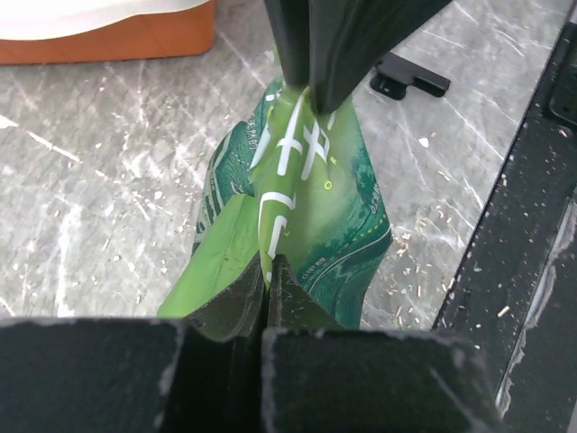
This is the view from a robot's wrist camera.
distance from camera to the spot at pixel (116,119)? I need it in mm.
Approximately 322 mm.

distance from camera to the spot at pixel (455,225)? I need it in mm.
Approximately 305 mm.

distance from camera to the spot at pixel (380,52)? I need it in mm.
Approximately 133 mm.

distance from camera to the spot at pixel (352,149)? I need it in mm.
Approximately 172 mm.

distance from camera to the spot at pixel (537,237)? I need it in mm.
Approximately 303 mm.

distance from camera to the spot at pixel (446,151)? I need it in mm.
Approximately 322 mm.

